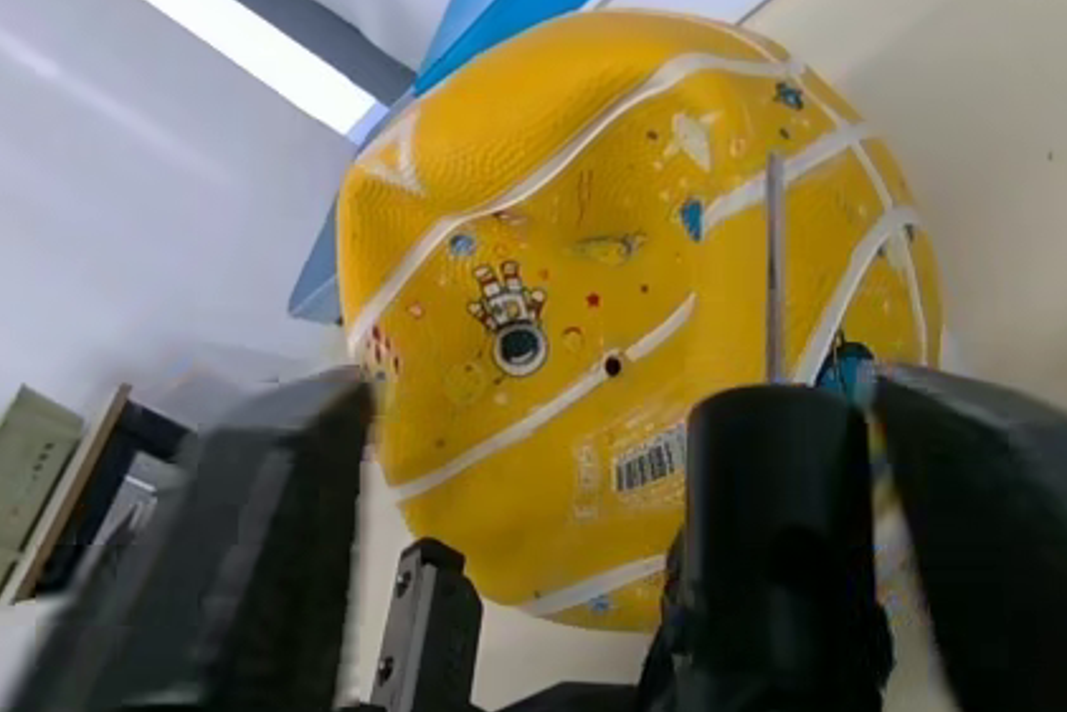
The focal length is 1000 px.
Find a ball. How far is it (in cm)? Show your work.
Position in the image: (624, 295)
Edges: (393, 490), (833, 89)
Apparent size = √((833 - 393)² + (490 - 89)²) = 595 px
Real size ≈ 16.3 cm
Depth = focal length · real size / apparent size = 1000 · 16.3 / 595 = 27.4 cm
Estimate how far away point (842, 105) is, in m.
0.236
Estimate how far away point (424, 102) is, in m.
0.268
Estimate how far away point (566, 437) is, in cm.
28.0
